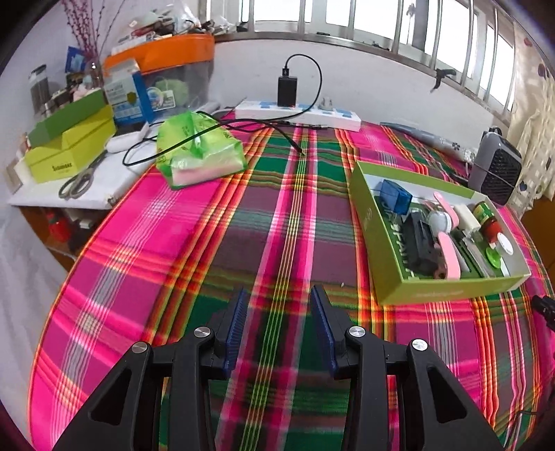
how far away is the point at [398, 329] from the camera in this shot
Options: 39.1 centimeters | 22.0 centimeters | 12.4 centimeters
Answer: 12.4 centimeters
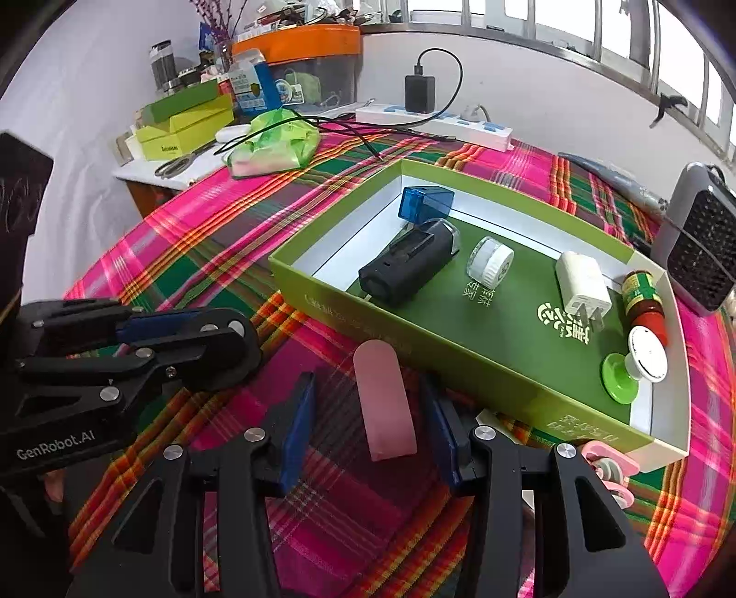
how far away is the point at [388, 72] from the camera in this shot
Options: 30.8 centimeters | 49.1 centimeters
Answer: 49.1 centimeters
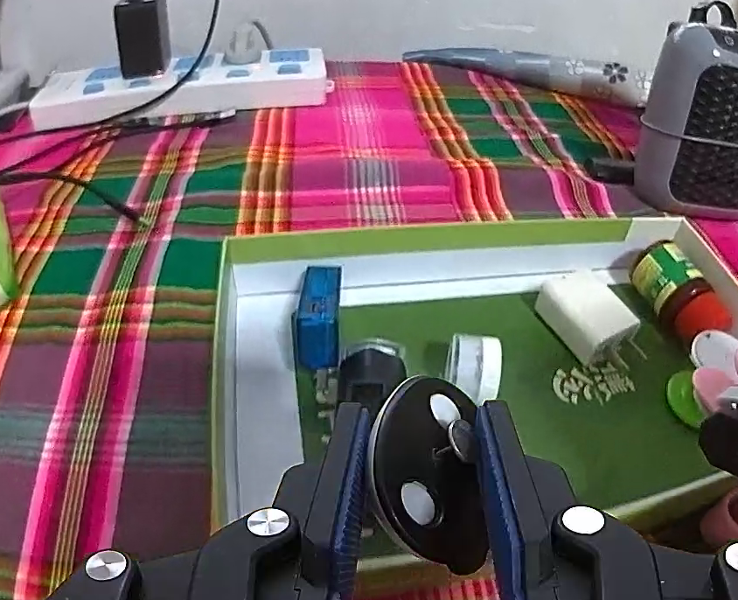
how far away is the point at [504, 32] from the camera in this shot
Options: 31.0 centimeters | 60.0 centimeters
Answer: 60.0 centimeters
